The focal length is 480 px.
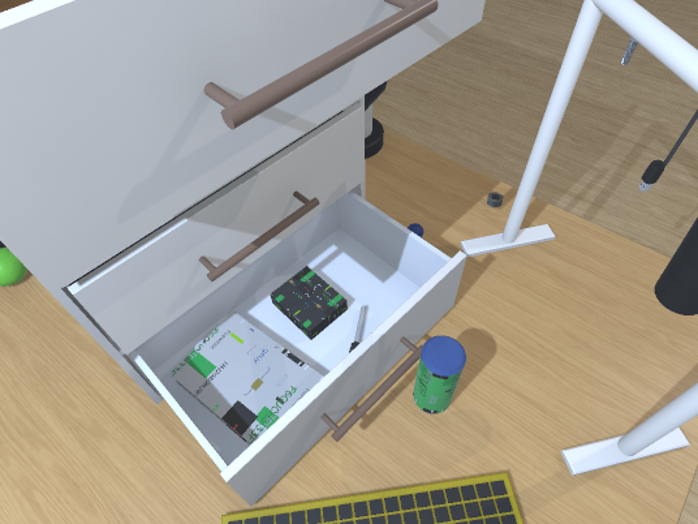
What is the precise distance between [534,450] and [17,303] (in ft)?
2.737

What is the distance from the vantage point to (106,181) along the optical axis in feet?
0.823

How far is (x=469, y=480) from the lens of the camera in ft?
1.956

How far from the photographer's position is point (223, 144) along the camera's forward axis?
294mm

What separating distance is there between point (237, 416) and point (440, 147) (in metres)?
1.794

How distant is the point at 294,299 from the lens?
2.405 ft

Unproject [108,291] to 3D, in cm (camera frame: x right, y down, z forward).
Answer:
(-24.5, 3.0, 48.4)

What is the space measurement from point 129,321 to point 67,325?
31.7 cm

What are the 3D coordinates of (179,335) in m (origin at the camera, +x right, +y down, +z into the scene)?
(-0.249, 0.108, 0.696)

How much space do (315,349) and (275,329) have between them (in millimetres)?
73

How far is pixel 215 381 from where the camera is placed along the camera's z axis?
65.7 centimetres

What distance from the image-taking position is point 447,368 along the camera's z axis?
1.832 feet

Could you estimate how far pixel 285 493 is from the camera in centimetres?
60.5

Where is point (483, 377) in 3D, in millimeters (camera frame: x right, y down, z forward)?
(194, 166, 692)

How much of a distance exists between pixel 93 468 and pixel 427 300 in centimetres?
49.7

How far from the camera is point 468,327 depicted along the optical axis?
74.1 cm

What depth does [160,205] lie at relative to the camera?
28.6 centimetres
